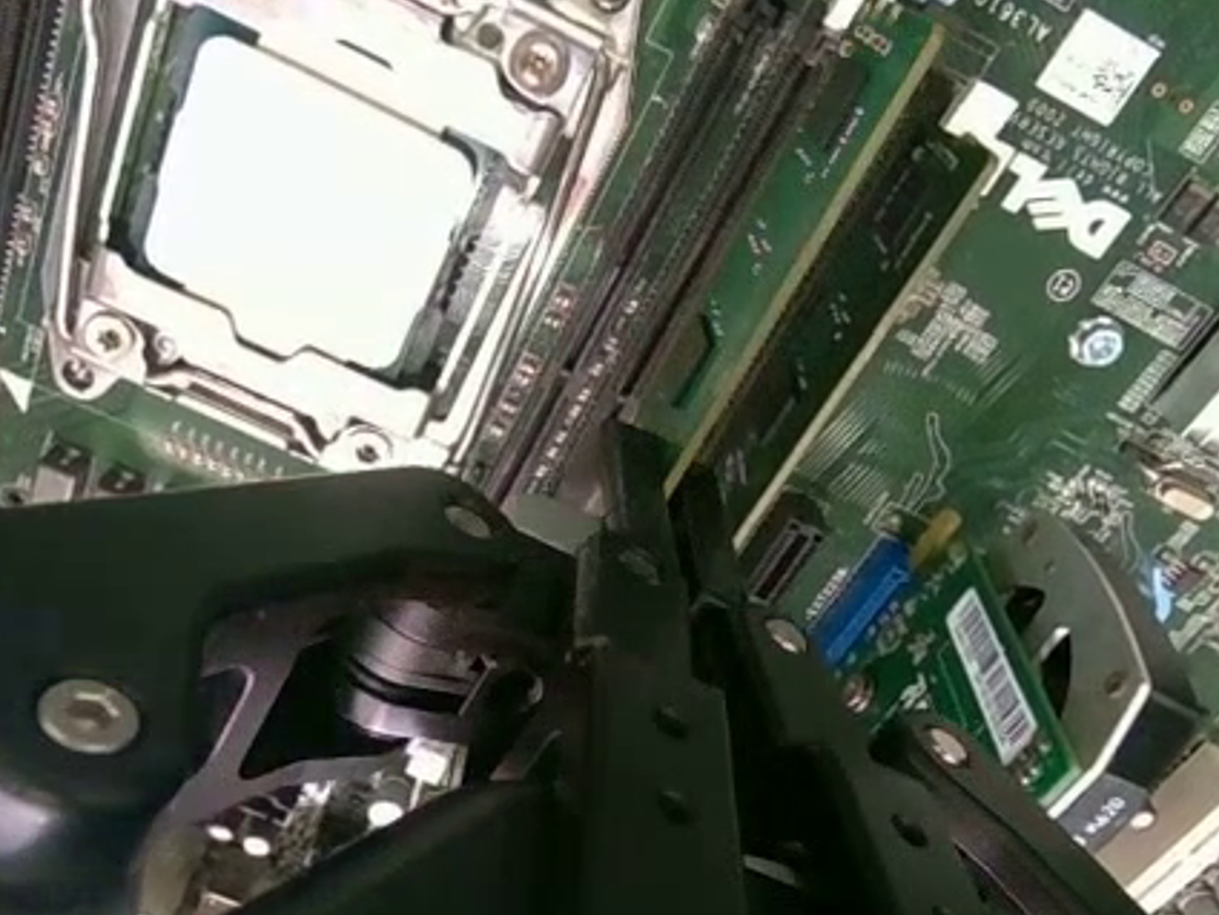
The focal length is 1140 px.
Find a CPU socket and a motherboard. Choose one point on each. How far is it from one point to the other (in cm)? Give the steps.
CPU socket: pixel (351, 153), depth ≈ 16.7 cm
Motherboard: pixel (1019, 225), depth ≈ 17.3 cm
Gap in the image plane ≈ 10.2 cm
Depth gap = 17.3 - 16.7 = 0.6 cm
Straight-line distance = sqrt(gap in the image plane^2 + depth gap^2) = sqrt(10.2^2 + 0.6^2) = 10.2 cm
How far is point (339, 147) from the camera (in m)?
0.167
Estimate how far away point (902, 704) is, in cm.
18.0
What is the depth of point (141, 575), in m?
0.087
